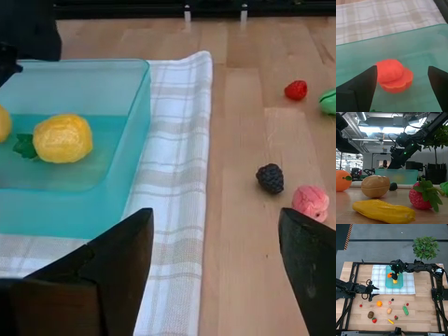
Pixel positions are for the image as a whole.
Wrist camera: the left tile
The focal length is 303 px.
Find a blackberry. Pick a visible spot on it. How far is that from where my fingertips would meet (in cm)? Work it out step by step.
Where the fingertips would meet: pixel (218, 224), depth ~ 11.0 cm
Blackberry: pixel (269, 177), depth ~ 26.3 cm
Ahead = object depth - fingertip depth = 26.3 - 11.0 = 15.3 cm
Right of the fingertips ~ 5.8 cm
Down from the fingertips ~ -1.3 cm
Total distance = sqrt(ahead**2 + right**2 + down**2) = sqrt(15.3**2 + 5.8**2 + (-1.3)**2) = 16.4 cm
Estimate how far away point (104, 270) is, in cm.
6.4
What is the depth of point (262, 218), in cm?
25.5
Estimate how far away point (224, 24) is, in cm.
55.4
